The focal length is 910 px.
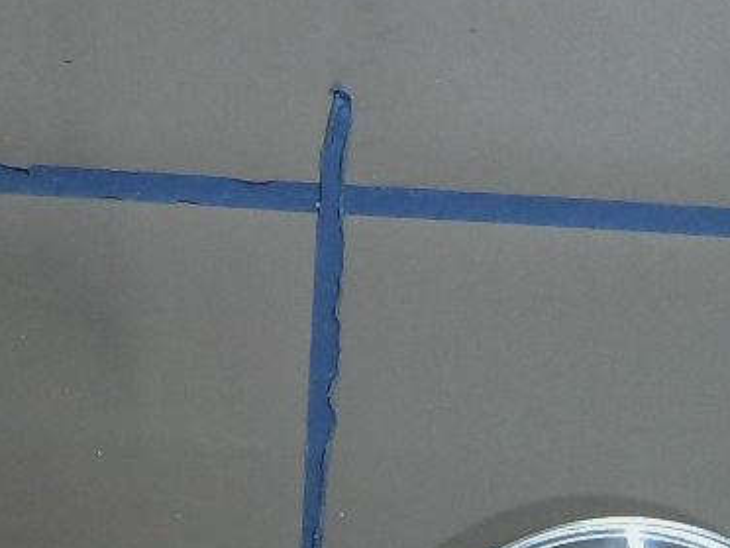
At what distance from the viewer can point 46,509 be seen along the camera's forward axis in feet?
0.915

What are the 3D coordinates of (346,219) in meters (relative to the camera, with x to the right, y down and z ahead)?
(-0.006, -0.018, 0.305)

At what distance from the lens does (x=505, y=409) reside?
305mm

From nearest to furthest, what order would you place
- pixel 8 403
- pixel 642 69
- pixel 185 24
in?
pixel 8 403 → pixel 185 24 → pixel 642 69

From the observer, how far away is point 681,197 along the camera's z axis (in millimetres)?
323

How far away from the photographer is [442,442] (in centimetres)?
30.0

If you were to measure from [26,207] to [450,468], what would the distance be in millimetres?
162

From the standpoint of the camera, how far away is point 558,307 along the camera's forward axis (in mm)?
312

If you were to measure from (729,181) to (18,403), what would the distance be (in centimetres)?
24.8

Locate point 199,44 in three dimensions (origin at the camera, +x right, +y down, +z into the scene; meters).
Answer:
(-0.055, -0.076, 0.306)

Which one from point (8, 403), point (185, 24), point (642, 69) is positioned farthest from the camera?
point (642, 69)

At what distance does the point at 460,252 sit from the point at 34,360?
5.66 inches

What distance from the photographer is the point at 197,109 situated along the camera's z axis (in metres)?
0.303

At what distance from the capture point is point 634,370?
12.32 inches

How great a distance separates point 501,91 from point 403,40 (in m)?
0.037

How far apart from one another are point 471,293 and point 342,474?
7.4 centimetres

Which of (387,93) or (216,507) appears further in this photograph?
(387,93)

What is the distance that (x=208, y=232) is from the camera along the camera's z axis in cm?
29.8

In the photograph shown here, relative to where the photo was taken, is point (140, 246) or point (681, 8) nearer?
point (140, 246)

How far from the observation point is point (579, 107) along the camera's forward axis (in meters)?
0.322

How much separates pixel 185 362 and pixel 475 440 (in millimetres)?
99

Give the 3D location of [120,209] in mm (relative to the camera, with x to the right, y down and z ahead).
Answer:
(-80, -21, 295)
